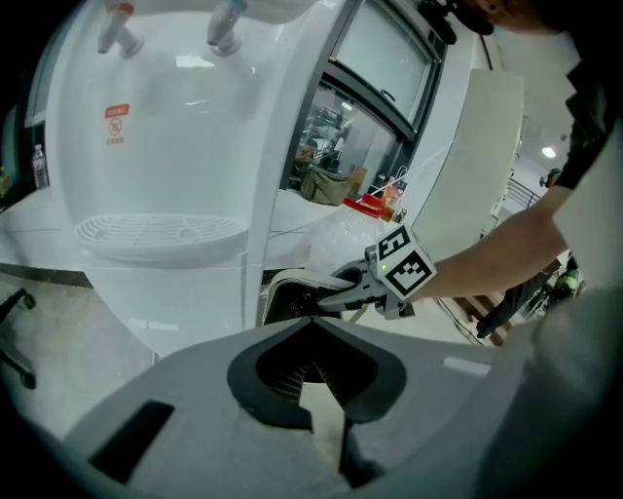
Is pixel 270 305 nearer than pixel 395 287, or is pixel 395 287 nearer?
pixel 395 287

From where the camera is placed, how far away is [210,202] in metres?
0.14

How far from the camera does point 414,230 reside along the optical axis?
3.216ft

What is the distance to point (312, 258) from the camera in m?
0.54

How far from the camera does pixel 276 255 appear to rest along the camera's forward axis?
1.974 ft

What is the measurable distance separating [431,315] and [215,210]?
96.3cm

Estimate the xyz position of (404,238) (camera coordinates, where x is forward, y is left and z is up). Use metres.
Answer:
(0.183, -0.128, 0.012)

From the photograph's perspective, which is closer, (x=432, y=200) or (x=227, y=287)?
(x=227, y=287)

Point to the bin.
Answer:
[287, 303]

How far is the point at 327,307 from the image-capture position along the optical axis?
0.816 feet

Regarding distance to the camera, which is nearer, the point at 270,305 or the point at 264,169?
the point at 264,169

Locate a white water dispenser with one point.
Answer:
(166,176)

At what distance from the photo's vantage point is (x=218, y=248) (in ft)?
0.51

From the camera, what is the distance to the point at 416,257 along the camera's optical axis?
0.16m

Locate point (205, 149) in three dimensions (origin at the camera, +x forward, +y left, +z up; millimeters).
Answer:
(111, 104, 96)

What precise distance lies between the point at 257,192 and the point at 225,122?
7.9 centimetres

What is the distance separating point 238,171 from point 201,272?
0.470 ft

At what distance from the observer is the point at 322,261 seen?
50.4cm

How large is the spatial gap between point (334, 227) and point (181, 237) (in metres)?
0.41
